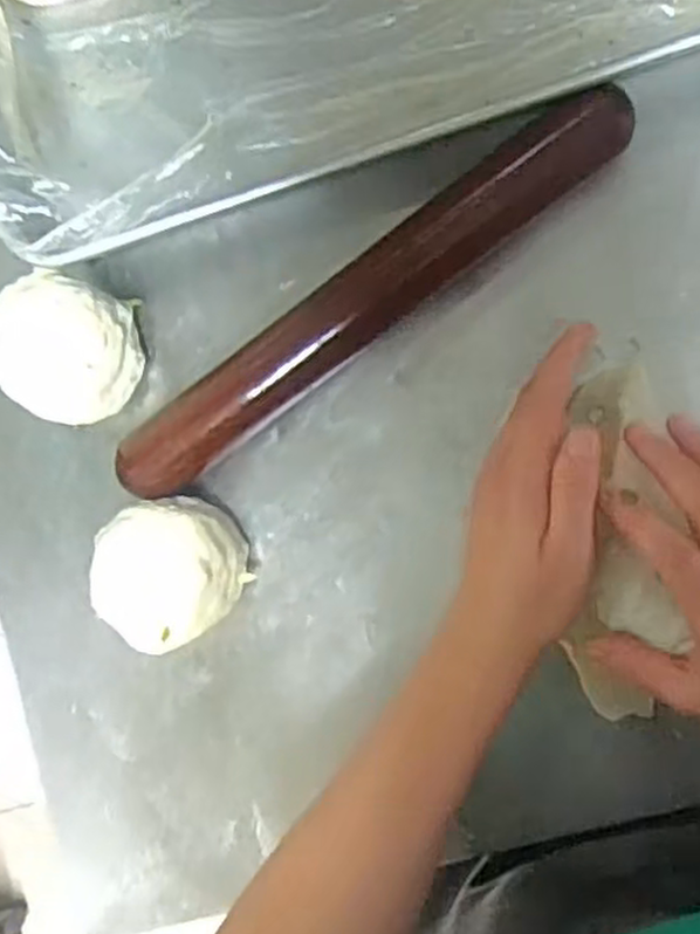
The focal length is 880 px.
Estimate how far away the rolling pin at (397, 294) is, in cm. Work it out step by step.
Opposite edges: (125, 491), (630, 98)
Physical span ≈ 33.8 cm
Apparent span = √((630 − 125)² + (491 − 98)²) = 640 px
Depth = focal length × physical span / apparent span = 880 × 33.8 / 640 = 46.5 cm
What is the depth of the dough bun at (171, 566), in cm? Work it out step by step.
Opposite edges: (88, 577), (255, 577)
Physical span ≈ 8.9 cm
Apparent span = 255 − 88 = 167 px
Depth = focal length × physical span / apparent span = 880 × 8.9 / 167 = 46.9 cm
